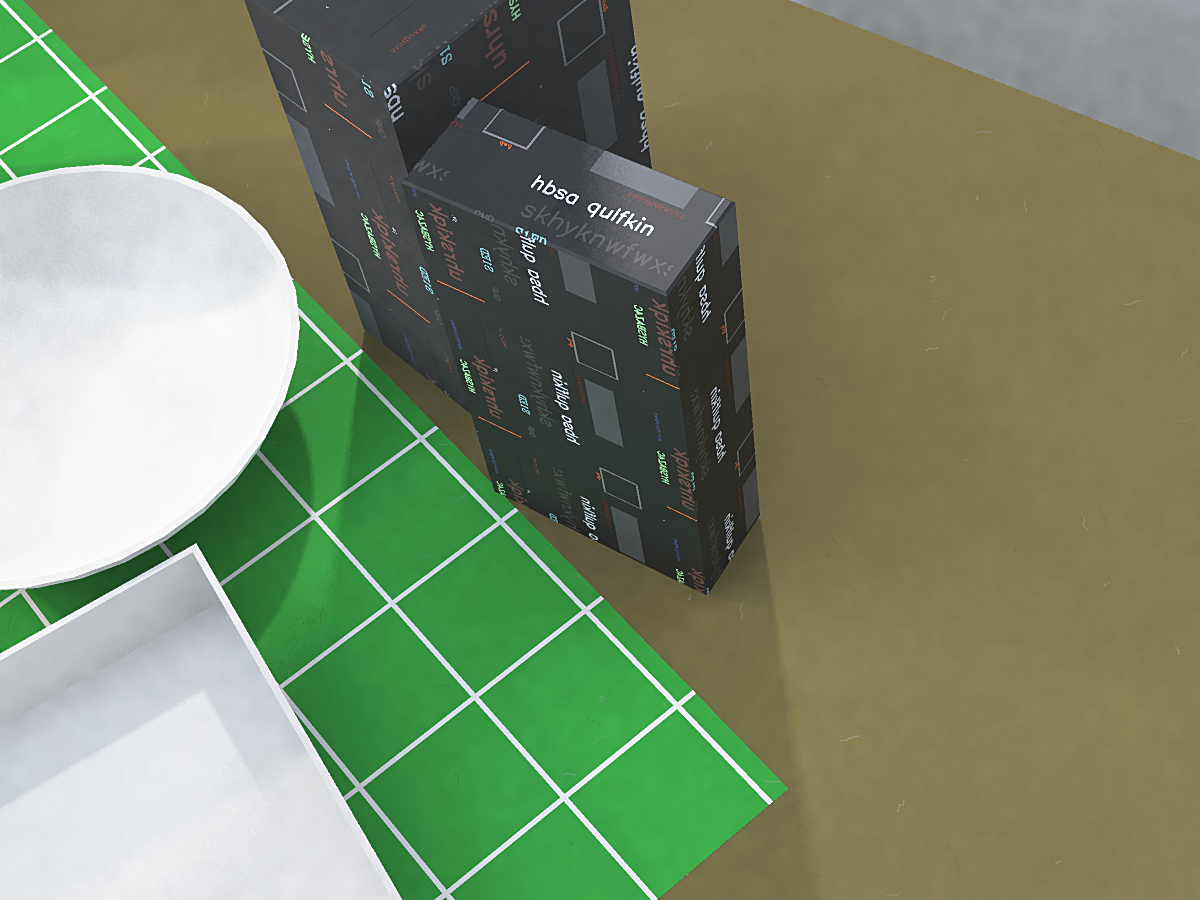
Q: Between the box at 594,337 and the surface at 28,523, how much farther out is the latter in mm? Leave out the unit.
A: 141
Q: What's the depth of the surface at 668,530 in this frame in mm? Leave out the unit.
A: 608
Q: What's the depth of the surface at 246,636 in this frame in mm? Leave out the unit.
A: 602
Q: Give the depth of the surface at 362,285 relative to the camera. I need it in mm. Leave out the unit.
A: 675
Q: I want to know how far the surface at 28,523 is from the box at 594,337. I need it in mm. Leave out the unit.
A: 254
Q: For this image, determine the depth of the surface at 471,73. I need it in mm. Leave out the unit.
A: 562
Q: Need depth of the surface at 245,850 from the camera. I need it in mm. Leave out the unit.
A: 599
